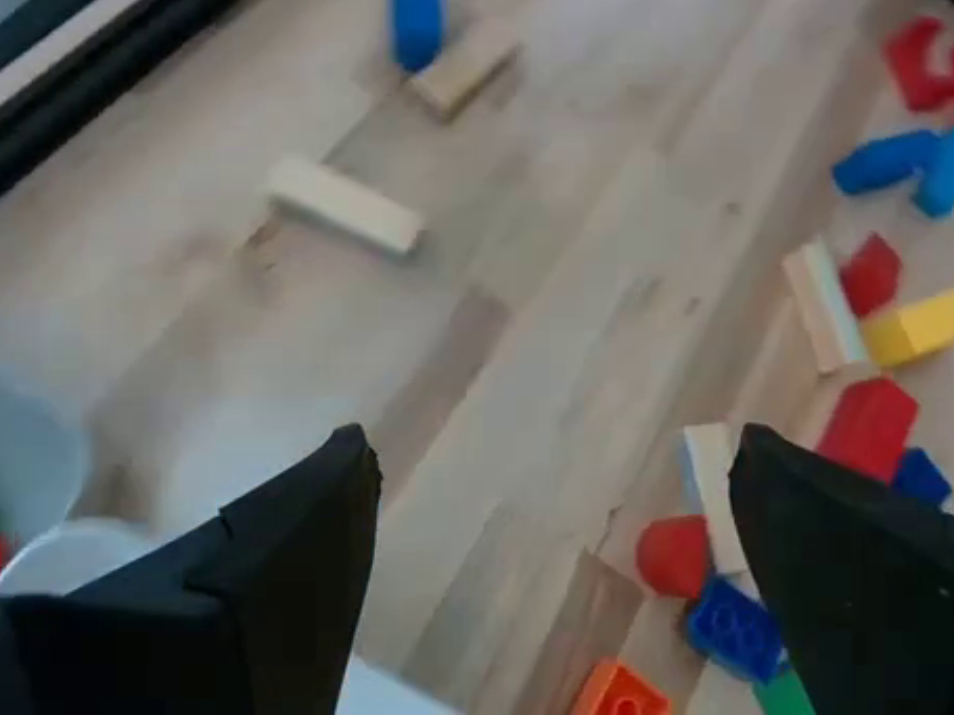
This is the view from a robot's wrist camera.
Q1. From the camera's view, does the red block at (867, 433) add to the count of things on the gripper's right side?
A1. yes

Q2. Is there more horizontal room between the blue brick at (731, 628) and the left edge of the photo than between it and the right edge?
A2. yes

